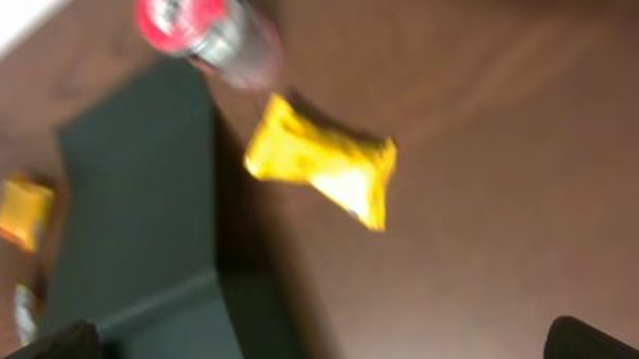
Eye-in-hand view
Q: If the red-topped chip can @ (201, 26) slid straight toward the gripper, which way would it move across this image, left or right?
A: Right
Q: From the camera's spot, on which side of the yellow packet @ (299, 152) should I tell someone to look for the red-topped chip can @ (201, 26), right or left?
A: Left
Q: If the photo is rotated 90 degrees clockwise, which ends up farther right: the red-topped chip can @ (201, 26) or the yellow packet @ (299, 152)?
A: The red-topped chip can
